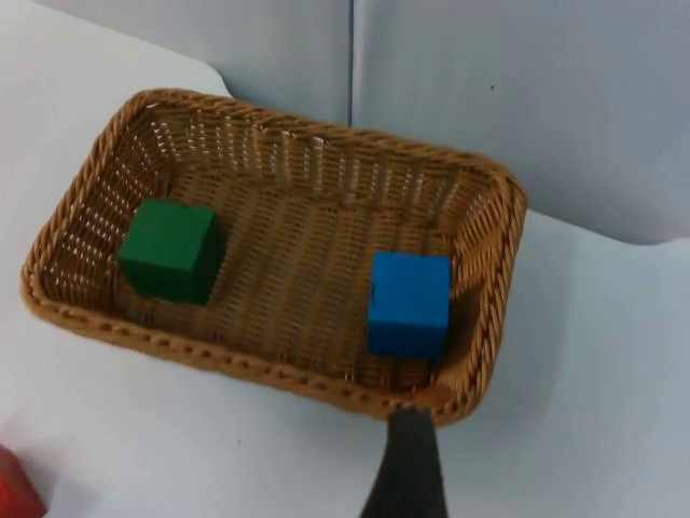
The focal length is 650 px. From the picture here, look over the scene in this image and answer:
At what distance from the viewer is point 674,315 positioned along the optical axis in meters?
0.468

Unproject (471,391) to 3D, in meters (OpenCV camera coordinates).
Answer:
(0.073, 0.064, 0.372)

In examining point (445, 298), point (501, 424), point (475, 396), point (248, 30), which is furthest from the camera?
point (248, 30)

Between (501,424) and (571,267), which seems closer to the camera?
(501,424)

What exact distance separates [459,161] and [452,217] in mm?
46

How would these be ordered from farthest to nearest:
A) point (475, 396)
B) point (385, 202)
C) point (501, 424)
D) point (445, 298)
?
point (385, 202) → point (501, 424) → point (445, 298) → point (475, 396)

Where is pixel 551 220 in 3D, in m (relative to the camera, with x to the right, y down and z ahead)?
(0.159, -0.044, 0.504)

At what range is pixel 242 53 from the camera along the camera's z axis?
549 millimetres

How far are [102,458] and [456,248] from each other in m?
0.276

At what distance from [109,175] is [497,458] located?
1.053 ft

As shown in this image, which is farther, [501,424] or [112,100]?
[112,100]

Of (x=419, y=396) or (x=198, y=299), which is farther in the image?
(x=198, y=299)

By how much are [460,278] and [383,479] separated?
0.372 meters

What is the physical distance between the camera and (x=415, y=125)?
0.526m

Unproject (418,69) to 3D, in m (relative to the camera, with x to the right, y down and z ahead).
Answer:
(0.055, -0.151, 0.478)

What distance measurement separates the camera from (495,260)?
16.34 inches

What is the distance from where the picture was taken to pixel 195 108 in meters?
0.475

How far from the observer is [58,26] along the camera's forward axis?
0.601m

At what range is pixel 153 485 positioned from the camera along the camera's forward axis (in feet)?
1.348

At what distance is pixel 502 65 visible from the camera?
44.4 cm

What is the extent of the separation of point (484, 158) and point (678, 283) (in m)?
0.173

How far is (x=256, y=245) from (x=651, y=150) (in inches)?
11.05

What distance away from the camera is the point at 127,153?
469mm
